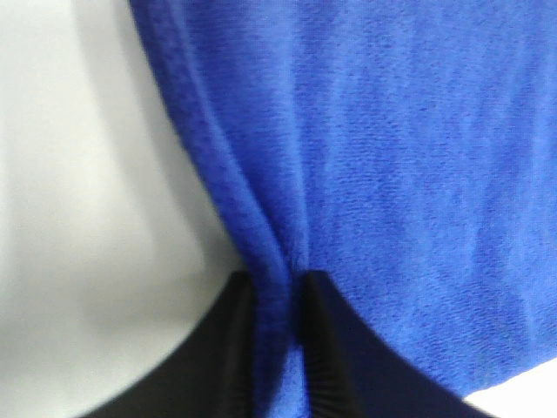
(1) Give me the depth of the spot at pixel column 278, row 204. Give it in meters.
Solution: The depth is 0.112 m.
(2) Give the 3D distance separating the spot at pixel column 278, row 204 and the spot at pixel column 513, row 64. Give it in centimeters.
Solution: Around 10.1 cm.
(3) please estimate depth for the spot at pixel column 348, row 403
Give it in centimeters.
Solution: 6.2 cm, roughly.
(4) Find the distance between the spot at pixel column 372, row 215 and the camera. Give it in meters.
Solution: About 0.129 m.
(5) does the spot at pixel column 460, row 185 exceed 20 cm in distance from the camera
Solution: no
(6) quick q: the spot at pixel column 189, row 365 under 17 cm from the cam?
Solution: yes
